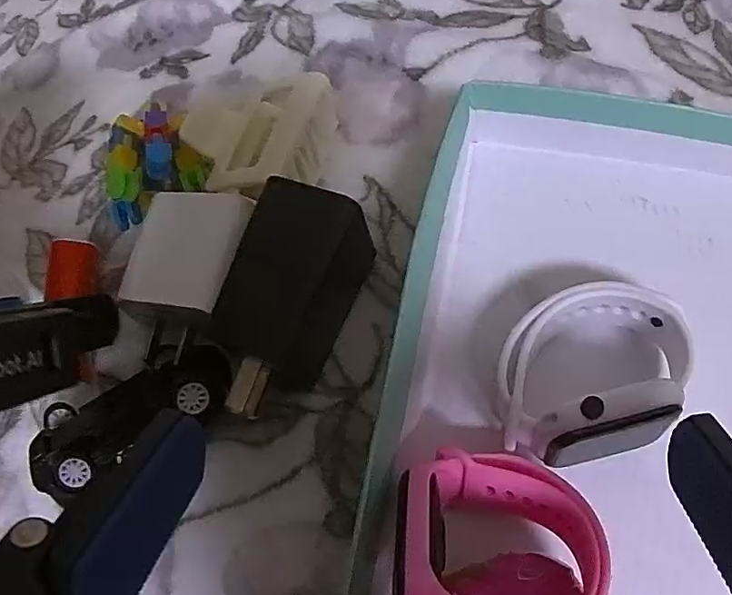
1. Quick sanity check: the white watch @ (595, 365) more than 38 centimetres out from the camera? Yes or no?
no
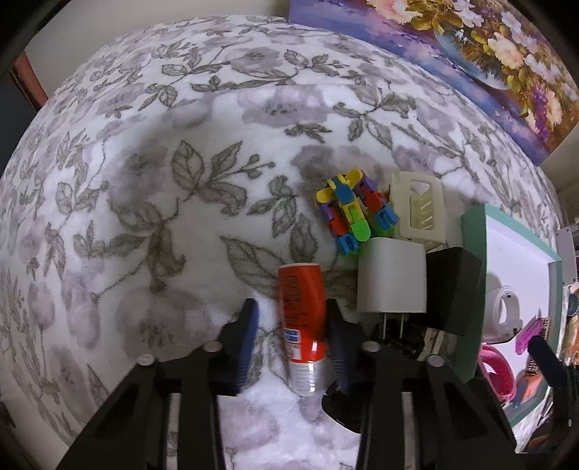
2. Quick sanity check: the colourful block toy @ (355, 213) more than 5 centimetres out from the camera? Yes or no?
yes
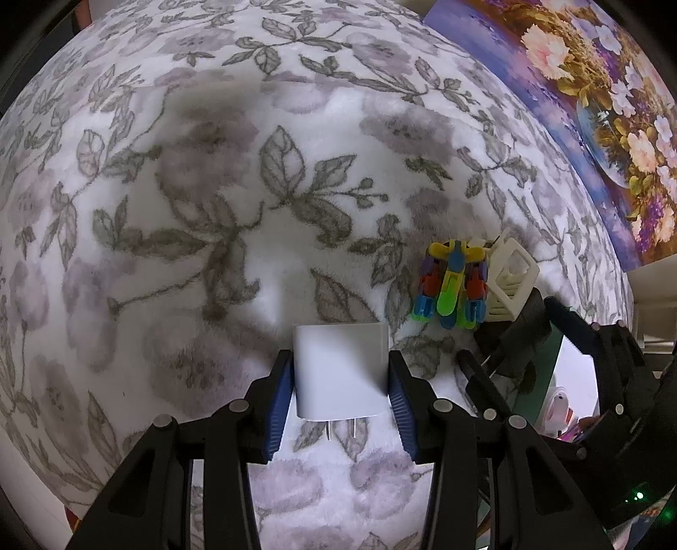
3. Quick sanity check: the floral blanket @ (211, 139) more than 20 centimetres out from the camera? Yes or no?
no
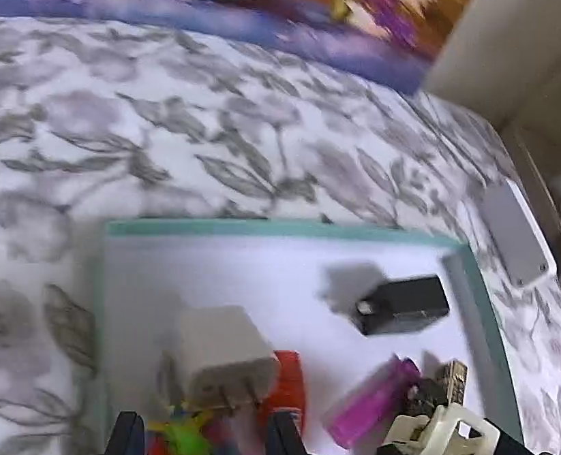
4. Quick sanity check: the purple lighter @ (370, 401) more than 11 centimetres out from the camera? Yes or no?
yes
